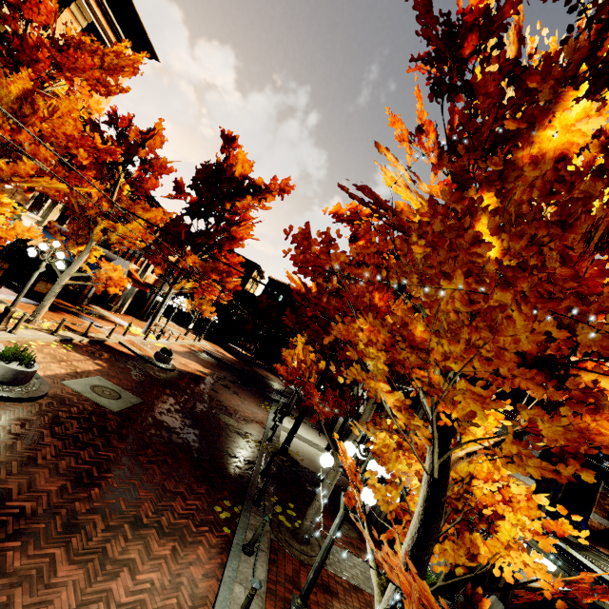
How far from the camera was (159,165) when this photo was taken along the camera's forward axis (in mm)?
14164

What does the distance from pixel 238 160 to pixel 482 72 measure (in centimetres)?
2164

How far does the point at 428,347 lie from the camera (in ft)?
9.00

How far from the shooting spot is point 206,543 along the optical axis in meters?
6.51

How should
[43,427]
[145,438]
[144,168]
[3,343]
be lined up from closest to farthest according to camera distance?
1. [43,427]
2. [145,438]
3. [3,343]
4. [144,168]

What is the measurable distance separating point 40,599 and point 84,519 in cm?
157

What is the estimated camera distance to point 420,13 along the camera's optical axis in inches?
129

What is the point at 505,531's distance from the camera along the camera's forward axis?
3.34 meters

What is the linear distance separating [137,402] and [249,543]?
7136 mm

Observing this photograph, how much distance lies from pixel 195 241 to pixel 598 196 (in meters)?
24.9

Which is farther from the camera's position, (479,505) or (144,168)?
(144,168)

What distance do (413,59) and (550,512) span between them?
38.6 feet

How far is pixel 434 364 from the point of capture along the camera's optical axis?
9.08 ft

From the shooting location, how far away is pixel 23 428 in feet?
22.9

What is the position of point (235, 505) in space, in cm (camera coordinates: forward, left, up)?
(839, 190, -555)

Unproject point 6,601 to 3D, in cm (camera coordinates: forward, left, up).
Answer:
(386, 378, -377)

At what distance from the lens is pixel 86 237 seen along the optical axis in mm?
13266

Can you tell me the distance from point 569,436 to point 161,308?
24762 mm

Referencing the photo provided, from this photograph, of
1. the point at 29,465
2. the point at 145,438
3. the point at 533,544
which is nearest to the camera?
the point at 29,465

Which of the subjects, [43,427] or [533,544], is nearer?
[533,544]

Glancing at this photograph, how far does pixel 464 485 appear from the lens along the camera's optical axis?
12.6 ft

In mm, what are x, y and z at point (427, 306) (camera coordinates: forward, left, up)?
(2609, -1056, -20)
